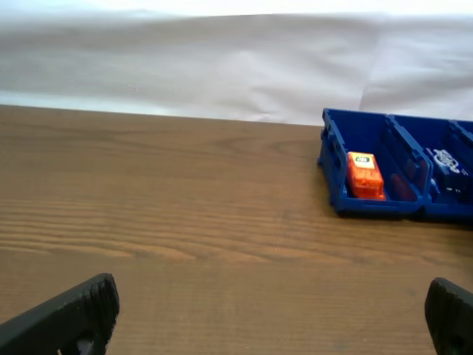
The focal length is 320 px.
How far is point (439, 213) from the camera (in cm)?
38.1
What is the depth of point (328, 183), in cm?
45.5
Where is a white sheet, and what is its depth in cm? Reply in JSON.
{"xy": [234, 59], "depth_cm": 56.2}
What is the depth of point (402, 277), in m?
0.322
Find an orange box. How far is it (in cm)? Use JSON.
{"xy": [363, 174], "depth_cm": 39.7}
